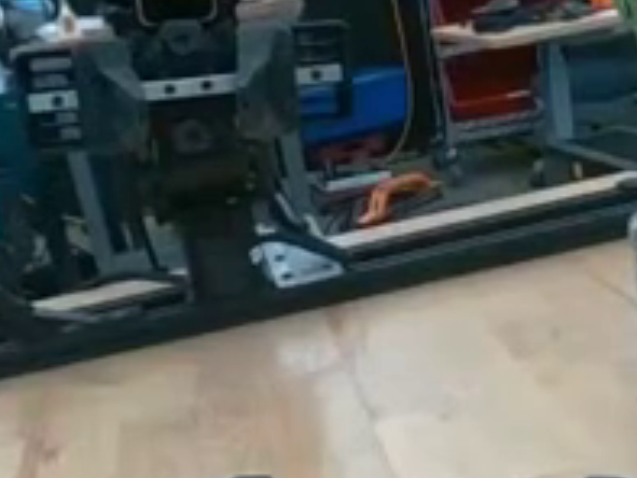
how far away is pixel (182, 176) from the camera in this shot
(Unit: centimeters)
71.7
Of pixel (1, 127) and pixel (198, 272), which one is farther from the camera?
pixel (1, 127)
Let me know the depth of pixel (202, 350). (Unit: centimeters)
72.3
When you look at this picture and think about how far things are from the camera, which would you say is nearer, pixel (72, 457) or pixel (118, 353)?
pixel (72, 457)
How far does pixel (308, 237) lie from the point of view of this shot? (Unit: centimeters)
79.9
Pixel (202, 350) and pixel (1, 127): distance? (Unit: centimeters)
214.2
